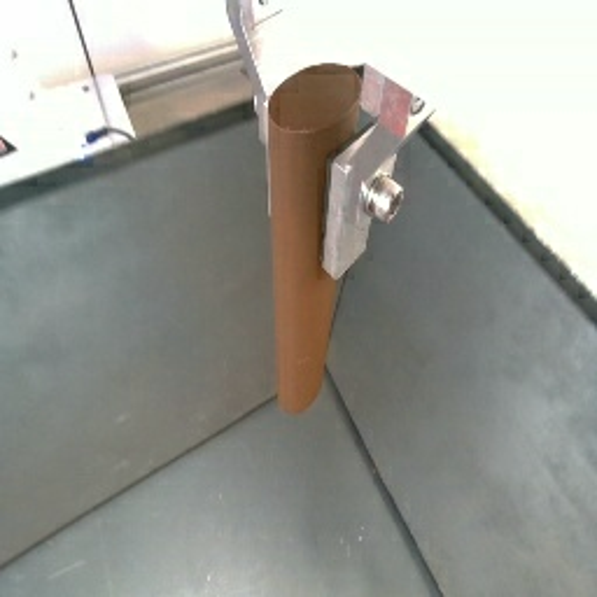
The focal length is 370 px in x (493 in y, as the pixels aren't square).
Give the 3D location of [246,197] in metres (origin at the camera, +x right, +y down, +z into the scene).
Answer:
(-0.044, -0.075, 0.353)

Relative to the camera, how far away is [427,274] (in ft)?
1.159

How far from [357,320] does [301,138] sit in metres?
0.290

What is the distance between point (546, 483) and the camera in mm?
279

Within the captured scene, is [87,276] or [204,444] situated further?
[204,444]

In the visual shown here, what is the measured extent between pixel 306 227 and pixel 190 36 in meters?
0.773

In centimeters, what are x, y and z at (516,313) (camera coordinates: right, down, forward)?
(19.0, 0.8, 30.5)

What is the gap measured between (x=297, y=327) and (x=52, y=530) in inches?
11.77

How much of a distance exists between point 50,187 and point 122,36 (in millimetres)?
537

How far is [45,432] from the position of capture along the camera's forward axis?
0.311 meters

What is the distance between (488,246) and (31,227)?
15.24 inches

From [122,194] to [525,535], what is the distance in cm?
39.0

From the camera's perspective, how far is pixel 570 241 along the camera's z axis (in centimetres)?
51.3

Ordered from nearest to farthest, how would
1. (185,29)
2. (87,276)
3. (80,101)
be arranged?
1. (87,276)
2. (80,101)
3. (185,29)

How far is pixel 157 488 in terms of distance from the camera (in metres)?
0.351

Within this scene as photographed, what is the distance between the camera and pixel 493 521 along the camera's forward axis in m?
0.296

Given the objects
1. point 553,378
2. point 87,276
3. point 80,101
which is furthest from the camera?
point 80,101

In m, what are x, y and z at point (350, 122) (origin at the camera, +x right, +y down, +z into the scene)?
(0.019, -0.043, 0.117)

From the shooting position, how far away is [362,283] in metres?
0.393

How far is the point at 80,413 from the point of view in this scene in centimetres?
32.0

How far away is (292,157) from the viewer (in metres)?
0.118

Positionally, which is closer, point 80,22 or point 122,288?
point 122,288

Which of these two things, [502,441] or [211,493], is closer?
[502,441]
